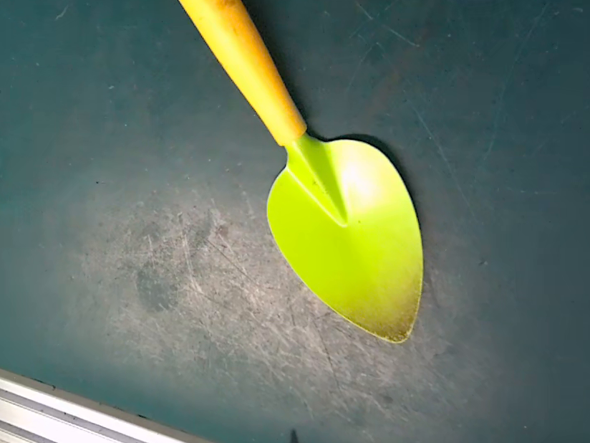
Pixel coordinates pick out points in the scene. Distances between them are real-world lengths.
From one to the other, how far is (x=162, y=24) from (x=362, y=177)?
13.5 cm

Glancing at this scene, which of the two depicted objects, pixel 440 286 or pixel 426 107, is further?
pixel 440 286

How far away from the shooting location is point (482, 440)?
0.984 ft

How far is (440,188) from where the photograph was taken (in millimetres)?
270

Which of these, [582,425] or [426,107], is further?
[582,425]

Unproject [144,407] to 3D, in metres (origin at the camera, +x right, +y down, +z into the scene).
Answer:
(-0.108, 0.124, 0.331)

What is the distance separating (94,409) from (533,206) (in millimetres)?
301

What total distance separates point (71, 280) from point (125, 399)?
3.56 inches

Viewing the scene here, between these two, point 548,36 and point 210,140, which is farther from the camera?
point 210,140

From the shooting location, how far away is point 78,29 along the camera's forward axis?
270 millimetres

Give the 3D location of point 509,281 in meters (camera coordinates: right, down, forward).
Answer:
(0.101, 0.028, 0.277)

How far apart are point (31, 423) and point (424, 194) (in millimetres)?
328

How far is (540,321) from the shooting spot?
0.918 feet

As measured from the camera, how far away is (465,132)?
26.1 centimetres

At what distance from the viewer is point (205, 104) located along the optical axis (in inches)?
10.74

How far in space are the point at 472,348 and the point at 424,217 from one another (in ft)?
0.232

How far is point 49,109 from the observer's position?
0.285 meters

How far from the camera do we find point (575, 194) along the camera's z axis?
0.863ft

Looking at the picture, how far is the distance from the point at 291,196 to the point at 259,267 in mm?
45

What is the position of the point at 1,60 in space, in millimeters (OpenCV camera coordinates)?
(-192, -100, 281)

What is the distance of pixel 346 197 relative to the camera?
272mm
